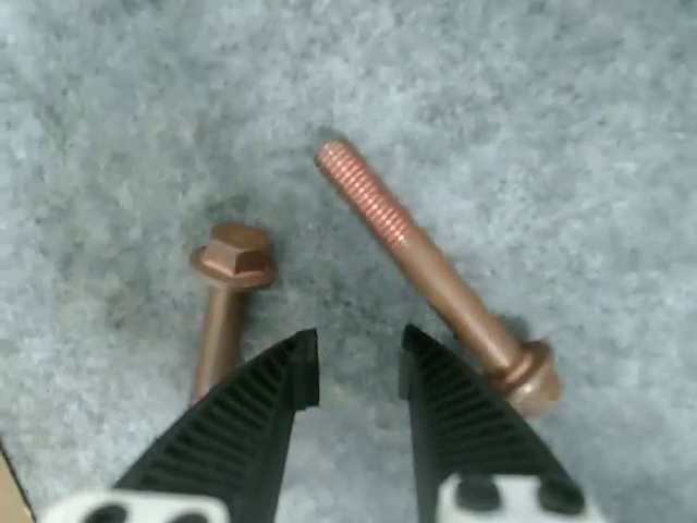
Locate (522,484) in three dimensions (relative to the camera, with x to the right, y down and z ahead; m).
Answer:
(0.027, 0.034, 0.074)

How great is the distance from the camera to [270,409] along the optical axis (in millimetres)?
100

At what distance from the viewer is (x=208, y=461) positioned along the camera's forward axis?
3.31 inches

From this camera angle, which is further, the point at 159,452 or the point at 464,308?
the point at 464,308

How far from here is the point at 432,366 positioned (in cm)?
11.1

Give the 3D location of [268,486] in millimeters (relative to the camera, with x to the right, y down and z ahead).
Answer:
(-13, 43, 94)

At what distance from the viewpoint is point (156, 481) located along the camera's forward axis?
80 mm

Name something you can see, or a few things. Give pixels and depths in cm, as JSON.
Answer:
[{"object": "longer-looking bolt", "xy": [436, 271], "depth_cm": 13.2}]

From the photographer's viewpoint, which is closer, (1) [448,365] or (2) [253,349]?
(1) [448,365]

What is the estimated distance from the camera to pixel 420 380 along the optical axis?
0.351 feet

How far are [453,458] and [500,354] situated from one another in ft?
0.176

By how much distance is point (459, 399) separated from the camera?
9.8 cm

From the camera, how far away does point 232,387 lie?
0.104m

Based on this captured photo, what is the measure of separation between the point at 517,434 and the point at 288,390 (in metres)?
0.050

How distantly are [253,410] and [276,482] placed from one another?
16mm

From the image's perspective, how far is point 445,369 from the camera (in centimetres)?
10.9

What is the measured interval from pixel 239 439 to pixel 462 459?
0.039 metres
